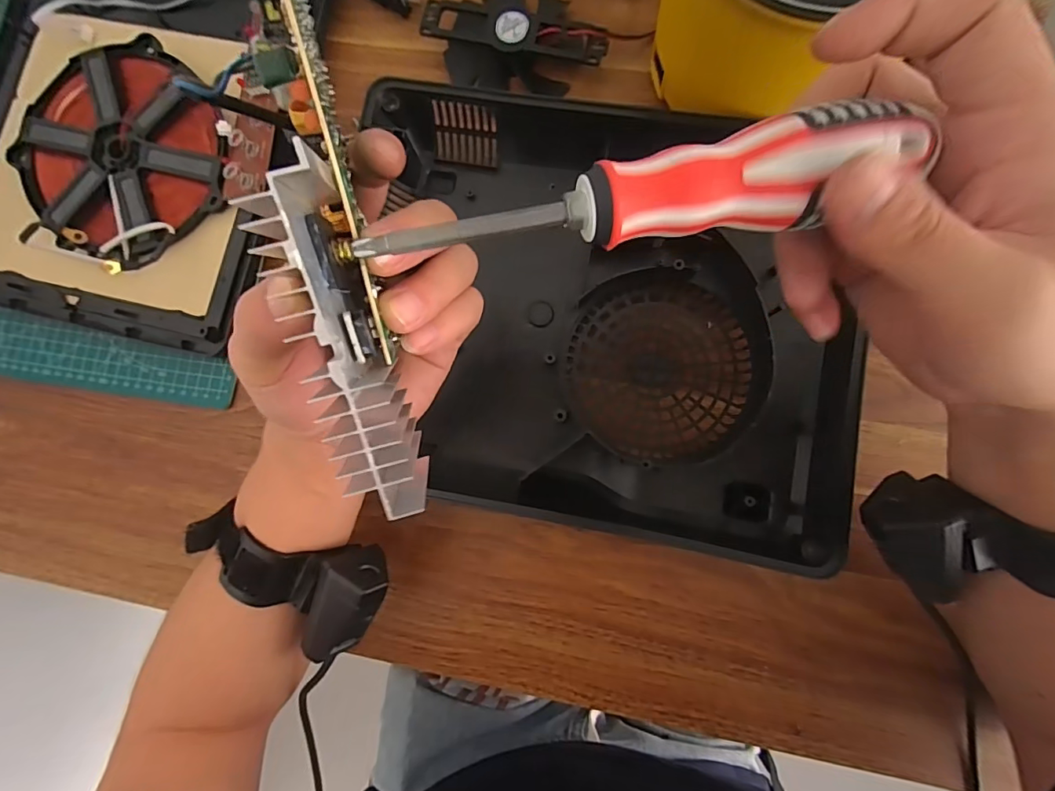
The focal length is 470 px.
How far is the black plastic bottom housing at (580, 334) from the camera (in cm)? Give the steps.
Endpoints: (421, 419), (860, 419)
True span ≈ 29.6 cm
Span in the image = 860 − 421 = 439 px
Distance from the camera = focal length × true span / span in the image = 470 × 29.6 / 439 = 31.7 cm
